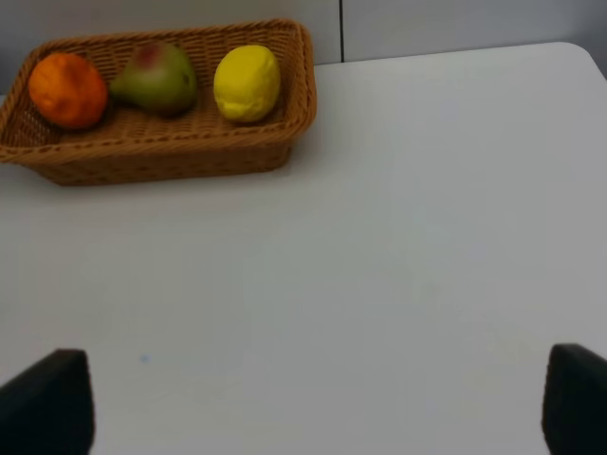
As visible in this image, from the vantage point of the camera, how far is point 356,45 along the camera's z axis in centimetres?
65.7

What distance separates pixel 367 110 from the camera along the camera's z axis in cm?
60.7

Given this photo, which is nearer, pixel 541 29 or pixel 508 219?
pixel 508 219

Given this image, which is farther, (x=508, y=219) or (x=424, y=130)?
(x=424, y=130)

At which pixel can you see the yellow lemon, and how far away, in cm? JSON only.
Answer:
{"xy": [248, 83], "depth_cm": 54.2}

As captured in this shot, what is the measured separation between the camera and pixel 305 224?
50.4cm

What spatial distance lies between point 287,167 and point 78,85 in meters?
0.214

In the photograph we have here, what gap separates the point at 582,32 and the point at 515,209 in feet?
0.974

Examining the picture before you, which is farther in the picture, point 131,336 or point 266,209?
point 266,209

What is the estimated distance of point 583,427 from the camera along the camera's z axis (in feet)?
0.342

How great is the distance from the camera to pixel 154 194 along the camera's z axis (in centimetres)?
54.7

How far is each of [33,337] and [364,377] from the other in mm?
257

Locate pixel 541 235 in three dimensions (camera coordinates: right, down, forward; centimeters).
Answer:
(19.6, 0.4, 47.2)

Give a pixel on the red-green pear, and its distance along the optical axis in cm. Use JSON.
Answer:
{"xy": [155, 80], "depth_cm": 55.7}

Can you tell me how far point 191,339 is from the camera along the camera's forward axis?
434 mm

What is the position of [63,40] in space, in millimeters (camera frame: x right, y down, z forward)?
(-256, -205, 619)

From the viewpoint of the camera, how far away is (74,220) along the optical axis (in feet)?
1.746

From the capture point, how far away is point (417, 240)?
1.577ft

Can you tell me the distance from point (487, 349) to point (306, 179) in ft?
0.747
